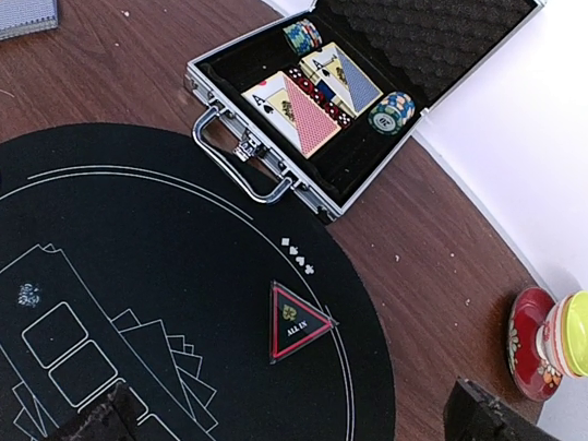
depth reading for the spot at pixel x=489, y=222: 475 mm
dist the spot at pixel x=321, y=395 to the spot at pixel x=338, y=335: 56 mm
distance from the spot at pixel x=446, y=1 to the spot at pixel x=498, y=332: 388 mm
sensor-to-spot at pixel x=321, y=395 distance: 290 mm
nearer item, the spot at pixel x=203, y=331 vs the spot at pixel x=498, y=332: the spot at pixel x=203, y=331
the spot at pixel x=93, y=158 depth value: 285 mm
